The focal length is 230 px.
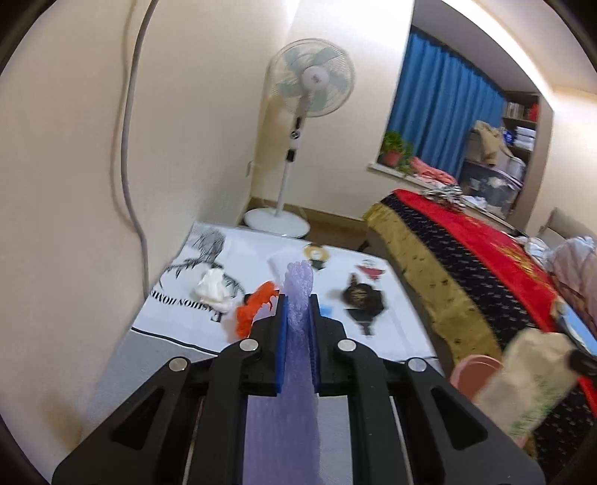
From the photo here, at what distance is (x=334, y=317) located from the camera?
0.367m

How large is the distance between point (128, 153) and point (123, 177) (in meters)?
0.032

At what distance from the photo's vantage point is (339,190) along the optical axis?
5.107ft

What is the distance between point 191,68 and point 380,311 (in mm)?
519

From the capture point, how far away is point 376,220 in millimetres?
1134

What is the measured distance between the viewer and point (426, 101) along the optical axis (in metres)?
1.756

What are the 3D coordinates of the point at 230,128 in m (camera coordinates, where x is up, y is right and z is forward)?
(0.344, -0.206, 0.605)

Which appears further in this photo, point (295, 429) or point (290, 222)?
point (290, 222)

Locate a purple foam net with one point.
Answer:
(294, 358)

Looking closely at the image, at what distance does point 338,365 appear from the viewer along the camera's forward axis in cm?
7.3

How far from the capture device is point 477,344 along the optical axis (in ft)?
1.312

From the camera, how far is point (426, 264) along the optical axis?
69.9cm

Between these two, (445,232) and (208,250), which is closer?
(208,250)

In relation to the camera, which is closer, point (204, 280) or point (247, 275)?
point (204, 280)

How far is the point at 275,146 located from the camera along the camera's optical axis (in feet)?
4.517

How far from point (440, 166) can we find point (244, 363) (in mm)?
2673

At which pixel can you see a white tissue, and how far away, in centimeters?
[214,289], 32.8 centimeters

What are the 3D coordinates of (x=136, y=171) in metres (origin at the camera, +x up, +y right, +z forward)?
(0.087, -0.197, 0.217)

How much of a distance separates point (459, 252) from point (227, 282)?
2.072 ft
